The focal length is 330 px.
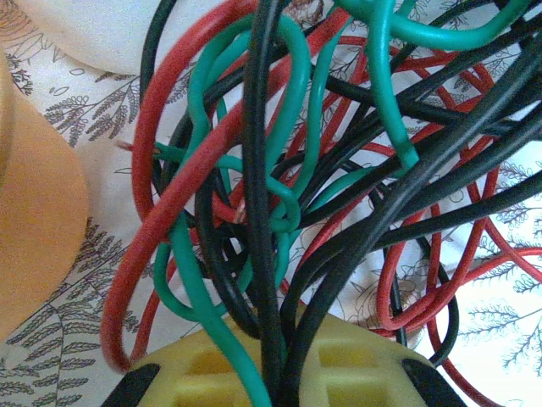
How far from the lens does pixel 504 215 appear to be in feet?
0.425

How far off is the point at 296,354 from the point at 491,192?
101 millimetres

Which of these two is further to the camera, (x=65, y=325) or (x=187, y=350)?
(x=65, y=325)

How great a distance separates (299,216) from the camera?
3.08 inches

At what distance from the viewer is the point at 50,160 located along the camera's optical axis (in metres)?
0.087

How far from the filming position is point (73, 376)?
0.103 metres

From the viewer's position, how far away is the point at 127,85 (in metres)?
0.132

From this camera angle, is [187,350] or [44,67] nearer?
[187,350]

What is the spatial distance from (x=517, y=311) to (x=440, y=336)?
32 mm

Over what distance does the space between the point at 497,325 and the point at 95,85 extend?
178 millimetres

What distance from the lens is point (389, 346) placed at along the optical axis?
2.71 inches

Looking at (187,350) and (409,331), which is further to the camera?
(409,331)

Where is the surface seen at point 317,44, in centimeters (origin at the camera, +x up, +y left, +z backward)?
(2.8, -0.8, -5.8)

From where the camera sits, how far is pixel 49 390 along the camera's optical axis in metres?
0.102

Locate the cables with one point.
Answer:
[258, 170]

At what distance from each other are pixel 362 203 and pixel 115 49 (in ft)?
0.351

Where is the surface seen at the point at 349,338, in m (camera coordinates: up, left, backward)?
(-0.029, -0.017, -0.072)

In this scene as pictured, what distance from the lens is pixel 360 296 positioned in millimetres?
117
